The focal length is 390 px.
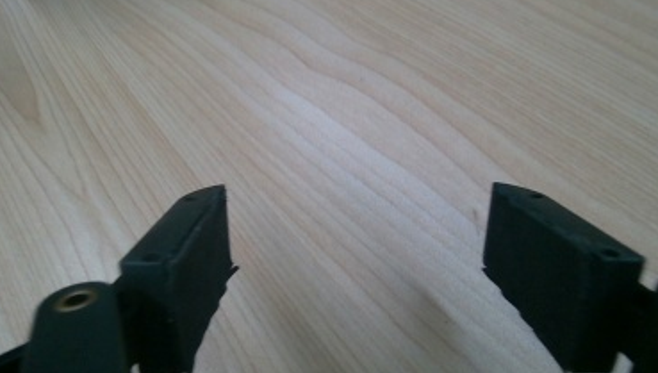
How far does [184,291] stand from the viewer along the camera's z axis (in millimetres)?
68

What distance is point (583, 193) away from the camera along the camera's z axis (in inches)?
5.58

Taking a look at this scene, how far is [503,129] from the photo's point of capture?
15.7cm

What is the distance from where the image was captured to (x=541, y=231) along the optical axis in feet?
0.25

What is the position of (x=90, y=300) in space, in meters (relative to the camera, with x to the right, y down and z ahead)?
(-0.038, 0.018, 0.061)

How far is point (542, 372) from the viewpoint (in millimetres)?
114

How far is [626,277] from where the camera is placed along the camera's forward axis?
2.53 inches

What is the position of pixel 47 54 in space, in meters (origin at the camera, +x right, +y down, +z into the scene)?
(-0.139, -0.065, 0.187)

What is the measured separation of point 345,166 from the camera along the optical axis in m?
0.15

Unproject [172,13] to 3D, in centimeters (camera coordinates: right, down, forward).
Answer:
(-8.2, -9.1, 19.9)

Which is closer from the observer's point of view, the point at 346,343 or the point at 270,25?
the point at 346,343

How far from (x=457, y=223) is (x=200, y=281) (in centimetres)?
9.4

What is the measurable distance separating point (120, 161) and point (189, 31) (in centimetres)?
7.9

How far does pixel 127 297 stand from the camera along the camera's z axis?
0.209 ft

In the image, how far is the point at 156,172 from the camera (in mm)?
151

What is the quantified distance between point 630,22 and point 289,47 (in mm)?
165

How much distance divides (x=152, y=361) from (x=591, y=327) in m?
0.08

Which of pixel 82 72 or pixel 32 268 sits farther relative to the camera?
pixel 82 72

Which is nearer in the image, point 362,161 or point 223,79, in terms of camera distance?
point 362,161

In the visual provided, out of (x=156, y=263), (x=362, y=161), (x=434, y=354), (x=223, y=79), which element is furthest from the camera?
(x=223, y=79)

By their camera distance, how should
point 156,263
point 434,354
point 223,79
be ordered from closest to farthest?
point 156,263 → point 434,354 → point 223,79
